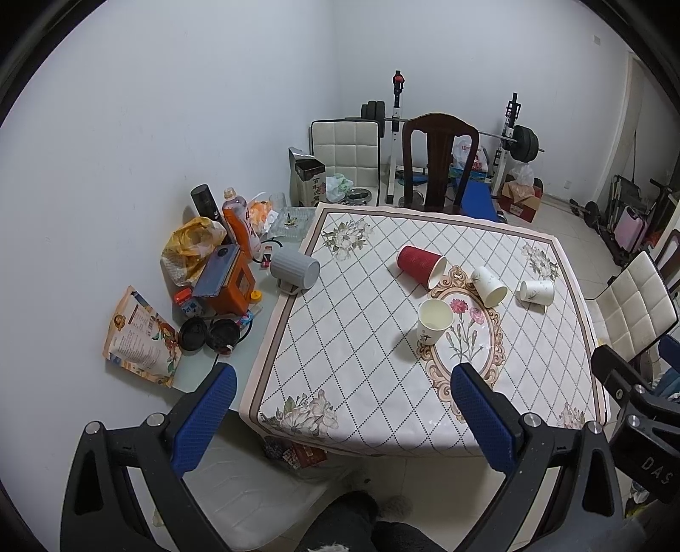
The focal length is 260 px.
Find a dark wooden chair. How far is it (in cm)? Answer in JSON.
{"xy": [440, 161], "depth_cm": 123.1}
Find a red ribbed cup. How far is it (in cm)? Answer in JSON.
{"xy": [419, 265], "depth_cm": 61.1}
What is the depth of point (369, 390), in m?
0.498
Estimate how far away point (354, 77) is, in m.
1.720
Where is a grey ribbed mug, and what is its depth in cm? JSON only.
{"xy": [295, 269], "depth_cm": 61.7}
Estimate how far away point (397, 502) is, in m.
0.812
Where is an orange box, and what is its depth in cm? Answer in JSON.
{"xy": [231, 284], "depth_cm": 55.8}
